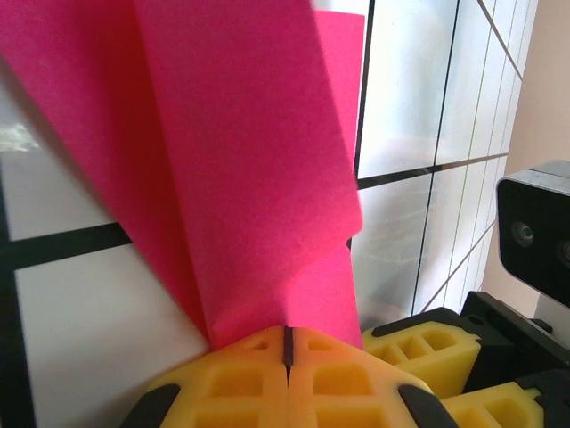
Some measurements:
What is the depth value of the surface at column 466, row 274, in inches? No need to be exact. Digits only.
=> 15
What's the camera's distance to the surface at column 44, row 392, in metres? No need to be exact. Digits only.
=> 0.05
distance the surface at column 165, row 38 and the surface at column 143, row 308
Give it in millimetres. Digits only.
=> 45
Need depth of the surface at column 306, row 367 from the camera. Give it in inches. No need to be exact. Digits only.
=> 3
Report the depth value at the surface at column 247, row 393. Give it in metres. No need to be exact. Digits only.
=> 0.07
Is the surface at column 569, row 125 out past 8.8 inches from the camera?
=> yes
